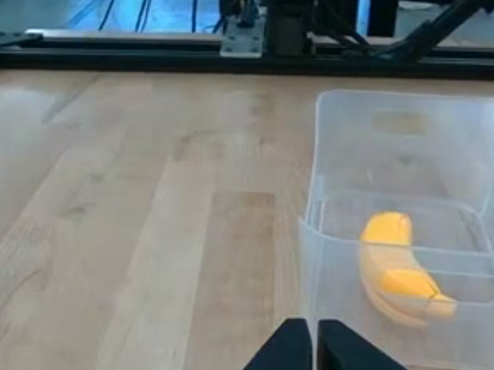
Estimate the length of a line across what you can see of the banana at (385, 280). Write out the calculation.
True span: about 3.0 cm
Edges: (366, 291), (417, 263)
Span in the image = sqrt((417 - 366)^2 + (291 - 263)^2) = 58 px
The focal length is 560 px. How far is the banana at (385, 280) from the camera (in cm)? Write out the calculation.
Distance = focal length * true span / span in the image = 560 * 3.0 / 58 = 29.0 cm
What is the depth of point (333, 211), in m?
0.418
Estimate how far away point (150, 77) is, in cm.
64.8
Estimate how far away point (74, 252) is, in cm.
37.0
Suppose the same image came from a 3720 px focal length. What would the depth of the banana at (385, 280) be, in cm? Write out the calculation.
Distance = focal length * true span / span in the image = 3720 * 3.0 / 58 = 192.4 cm
